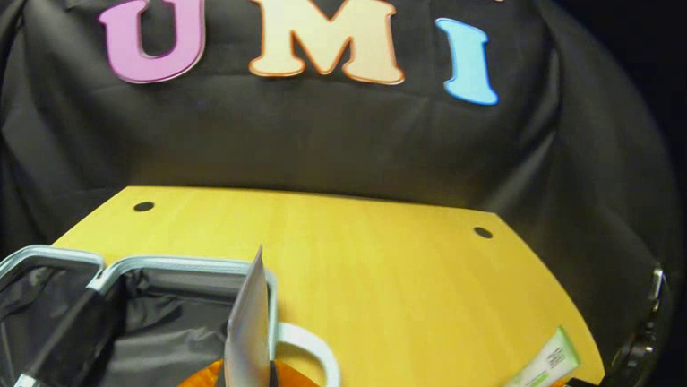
<question>What is the Euclidean distance between the surface at (x=378, y=68) and the open suitcase seen at (x=111, y=327)?</question>
<answer>0.728 m</answer>
<question>camera distance: the surface at (x=493, y=202) less than the open suitcase seen at (x=111, y=327)? Answer yes or no.</question>
<answer>No</answer>
<question>What's the z-distance of the surface at (x=225, y=306) from the camera?</question>
<answer>0.301 m</answer>
<question>Which has the larger depth value, the surface at (x=222, y=290) or the surface at (x=378, y=68)?</question>
<answer>The surface at (x=378, y=68)</answer>
<question>Range to the surface at (x=370, y=110)?</question>
<answer>0.650 m</answer>
<question>Depth to the surface at (x=117, y=320), please.</question>
<answer>0.225 m</answer>
<question>What is the depth value of the surface at (x=276, y=112)?</question>
<answer>0.615 m</answer>
